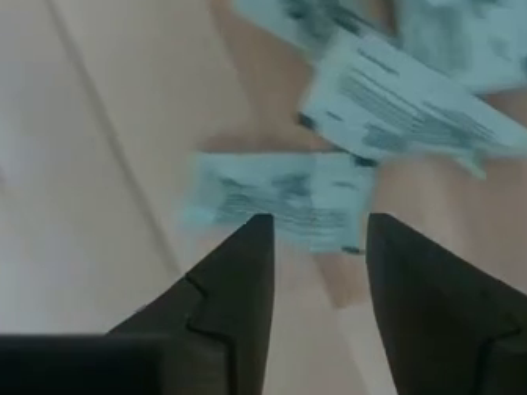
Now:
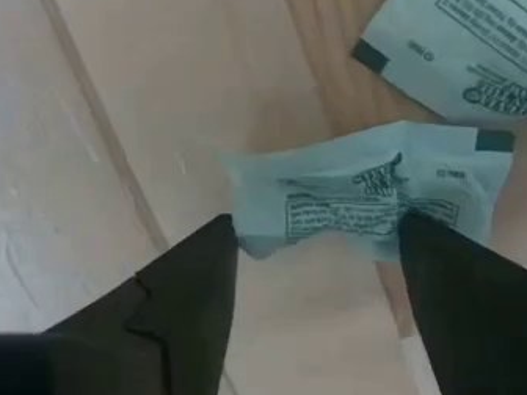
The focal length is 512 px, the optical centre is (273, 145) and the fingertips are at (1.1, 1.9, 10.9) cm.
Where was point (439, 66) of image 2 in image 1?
[347, 125]
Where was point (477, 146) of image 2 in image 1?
[362, 167]
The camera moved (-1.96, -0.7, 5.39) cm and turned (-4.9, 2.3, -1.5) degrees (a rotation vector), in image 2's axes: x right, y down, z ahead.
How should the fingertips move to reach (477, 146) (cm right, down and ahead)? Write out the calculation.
Match in image 1: (362, 167)
Lens distortion: small
Without the rotation = (362, 167) rotated by (4.9, -2.3, 1.5) degrees = (341, 125)
Disparity in x = 341 - 477 = -136 px
Pixels from centre = 341 - 273 = 68 px
Depth = (focal length × move right - pixels from centre × move ahead) / disparity = (512 × (-1.96) - 68 × 5.39) / (-136) = (-1003.52 - 366.52) / (-136) = -1370.04 / (-136) = 10.1 cm
Right of the camera = (x - centre x) × depth / focal length = (477 - 273) × 10.1 / 512 = 4.0 cm
Down from the camera = (y - centre y) × depth / focal length = (146 - 145) × 10.1 / 512 = 0.0 cm
From the fingertips = (right, down, depth) - fingertips = (4.0, 0.0, 10.1) - (1.1, 1.9, 10.9) = (2.9, -1.9, -0.8) cm
Is that point where the fingertips would close? no
